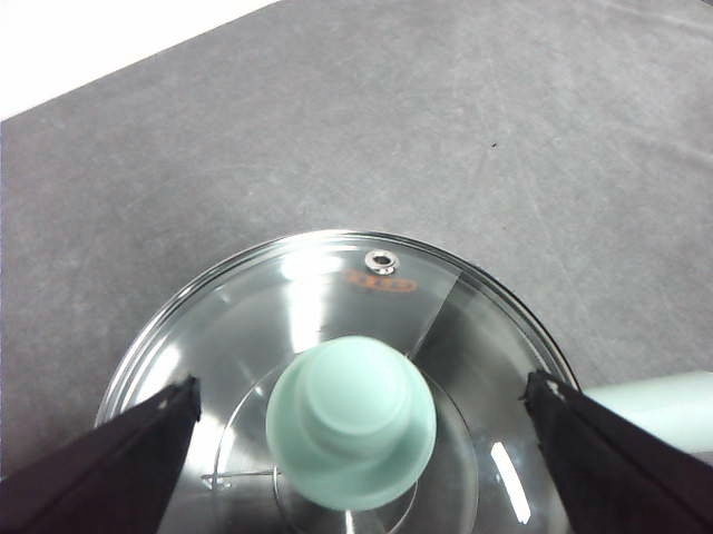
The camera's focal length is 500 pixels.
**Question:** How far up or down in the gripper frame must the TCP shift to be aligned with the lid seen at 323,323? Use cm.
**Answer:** down: 2.1

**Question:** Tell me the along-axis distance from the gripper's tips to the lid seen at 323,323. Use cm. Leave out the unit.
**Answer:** 7.8

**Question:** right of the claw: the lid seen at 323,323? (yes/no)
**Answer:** No

